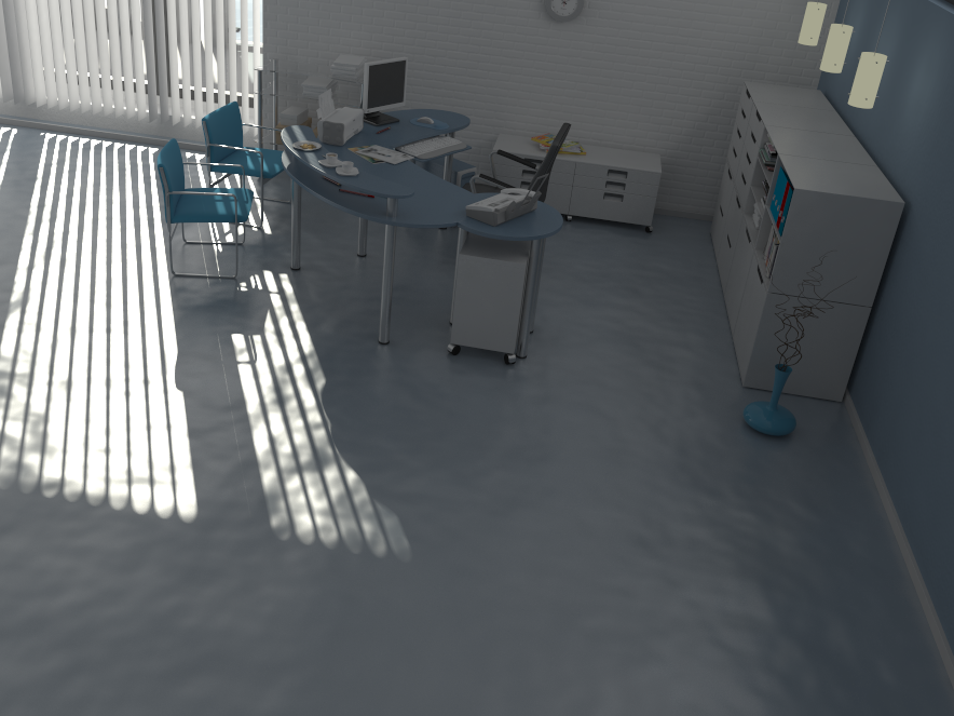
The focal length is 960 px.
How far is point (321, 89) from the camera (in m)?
7.27
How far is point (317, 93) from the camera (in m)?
7.28
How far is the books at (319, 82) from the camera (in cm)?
724.5
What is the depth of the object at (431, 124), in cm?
650.2
